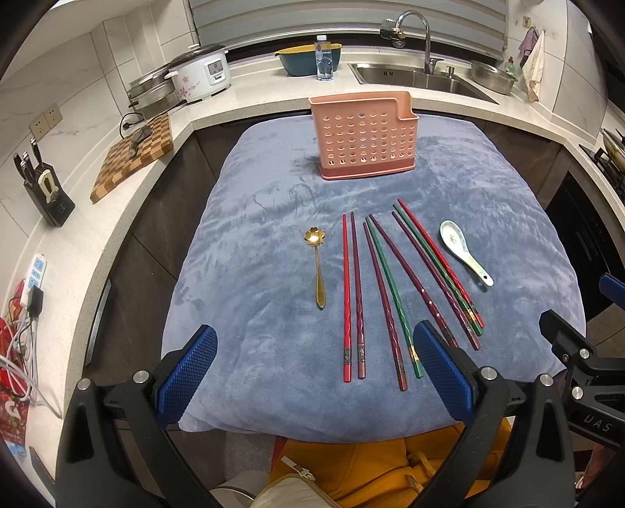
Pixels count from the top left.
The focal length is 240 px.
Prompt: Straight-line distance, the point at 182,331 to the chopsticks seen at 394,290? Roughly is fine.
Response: 29 cm.

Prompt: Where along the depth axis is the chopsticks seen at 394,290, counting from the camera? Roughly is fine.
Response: 29 cm.

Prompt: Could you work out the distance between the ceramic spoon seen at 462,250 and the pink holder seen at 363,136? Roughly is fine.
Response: 24 cm.

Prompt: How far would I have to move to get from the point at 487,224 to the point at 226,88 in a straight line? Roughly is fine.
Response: 106 cm.

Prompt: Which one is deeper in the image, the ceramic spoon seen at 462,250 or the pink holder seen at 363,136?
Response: The pink holder.

